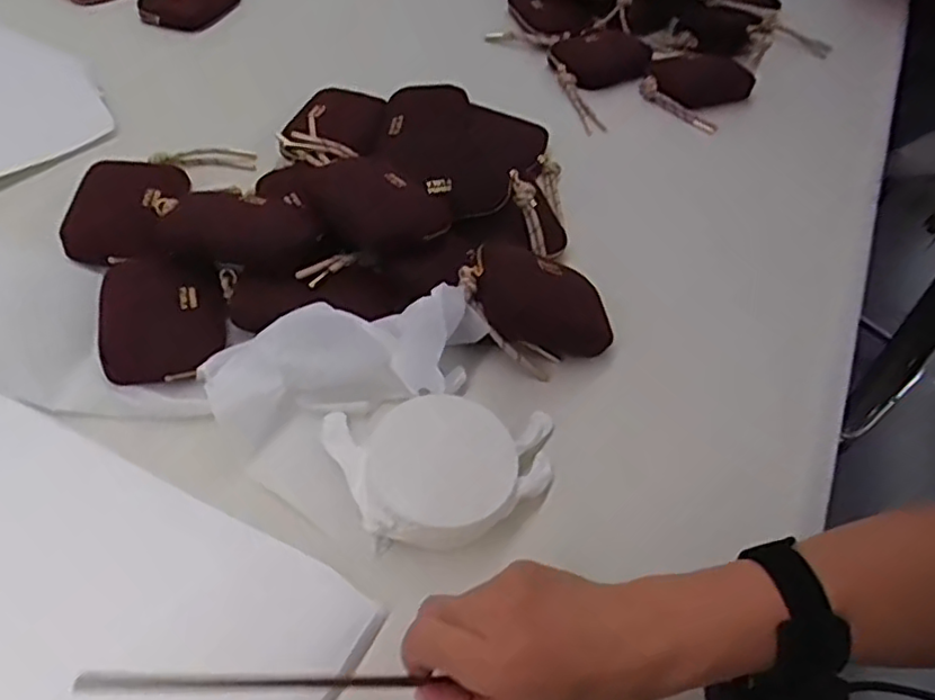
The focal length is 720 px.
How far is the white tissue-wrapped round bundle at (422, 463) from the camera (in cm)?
46.6
